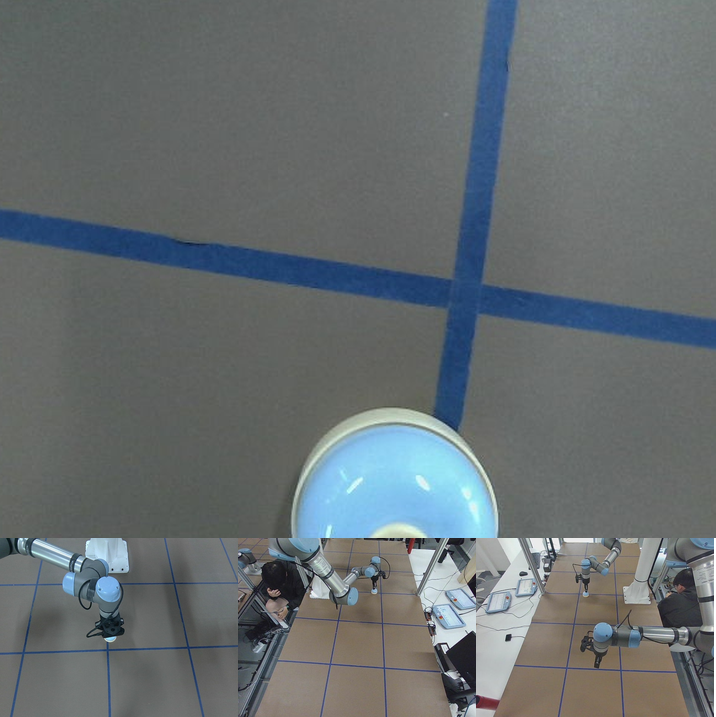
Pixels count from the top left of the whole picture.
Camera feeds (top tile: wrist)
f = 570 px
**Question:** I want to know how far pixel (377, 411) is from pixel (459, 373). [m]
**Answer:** It comes to 0.030m.

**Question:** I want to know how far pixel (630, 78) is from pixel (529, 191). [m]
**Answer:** It comes to 0.052m.

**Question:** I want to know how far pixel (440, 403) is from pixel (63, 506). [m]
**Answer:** It comes to 0.131m.

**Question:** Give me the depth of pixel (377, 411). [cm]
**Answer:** It's roughly 18.6cm from the lens.

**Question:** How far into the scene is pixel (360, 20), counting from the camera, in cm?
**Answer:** Pixel (360, 20) sits about 19.4cm away.

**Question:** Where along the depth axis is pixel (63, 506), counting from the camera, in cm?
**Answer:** The camera is 18.8cm from pixel (63, 506).

